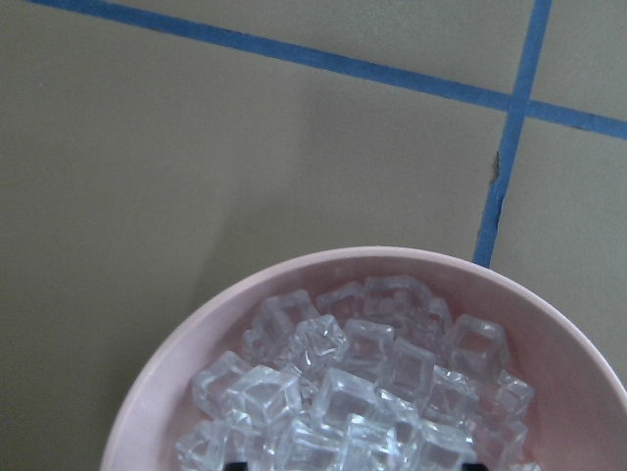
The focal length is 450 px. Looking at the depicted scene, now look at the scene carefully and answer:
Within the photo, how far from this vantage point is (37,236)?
0.859 feet

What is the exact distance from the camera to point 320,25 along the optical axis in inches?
10.29

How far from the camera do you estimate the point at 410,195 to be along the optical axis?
0.259 m

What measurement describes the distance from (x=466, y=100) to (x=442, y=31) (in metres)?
0.042

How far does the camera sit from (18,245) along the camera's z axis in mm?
262

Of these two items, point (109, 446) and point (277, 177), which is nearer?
point (109, 446)

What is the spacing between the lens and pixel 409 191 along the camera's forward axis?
0.851 feet

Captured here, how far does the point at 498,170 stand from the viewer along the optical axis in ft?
0.851

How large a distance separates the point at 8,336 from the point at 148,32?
193 millimetres

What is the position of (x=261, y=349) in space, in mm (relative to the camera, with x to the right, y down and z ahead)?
(-25, 55, 215)

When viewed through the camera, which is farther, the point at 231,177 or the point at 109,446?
the point at 231,177

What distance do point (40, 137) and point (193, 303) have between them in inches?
5.16

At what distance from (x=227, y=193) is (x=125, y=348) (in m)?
0.106

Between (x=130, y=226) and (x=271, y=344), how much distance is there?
11.4 centimetres

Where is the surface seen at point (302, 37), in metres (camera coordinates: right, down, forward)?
(-0.007, -0.113, 0.261)

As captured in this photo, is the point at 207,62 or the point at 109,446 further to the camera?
the point at 207,62

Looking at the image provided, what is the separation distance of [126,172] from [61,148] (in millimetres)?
41

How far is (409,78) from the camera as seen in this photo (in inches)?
10.24

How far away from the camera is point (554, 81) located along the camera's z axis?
0.260 m

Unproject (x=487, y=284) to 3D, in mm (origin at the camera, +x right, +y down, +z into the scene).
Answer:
(64, 19, 168)

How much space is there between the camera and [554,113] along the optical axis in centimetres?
25.9
